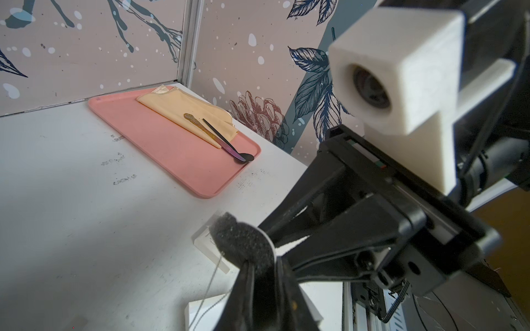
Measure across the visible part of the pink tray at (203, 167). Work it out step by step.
Actual span ≈ 38.0 cm
Edges: (116, 94), (227, 185)
Apparent span = √((227 - 116)² + (185 - 94)²) = 144 px
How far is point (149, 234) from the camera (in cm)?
30.3
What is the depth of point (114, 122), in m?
0.431
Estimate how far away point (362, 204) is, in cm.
10.0
